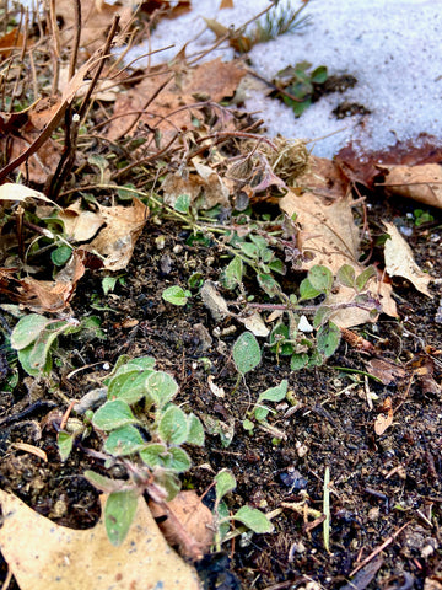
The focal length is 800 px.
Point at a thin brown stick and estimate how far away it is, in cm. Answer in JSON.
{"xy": [378, 550], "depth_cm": 34.6}
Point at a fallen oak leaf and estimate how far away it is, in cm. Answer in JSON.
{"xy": [404, 261], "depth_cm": 45.3}
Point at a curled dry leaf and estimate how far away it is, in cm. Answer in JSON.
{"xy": [333, 241], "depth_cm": 45.6}
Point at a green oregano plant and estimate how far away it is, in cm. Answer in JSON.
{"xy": [140, 440], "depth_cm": 33.2}
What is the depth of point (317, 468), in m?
0.368
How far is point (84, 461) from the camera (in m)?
0.345
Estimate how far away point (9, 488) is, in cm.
33.3
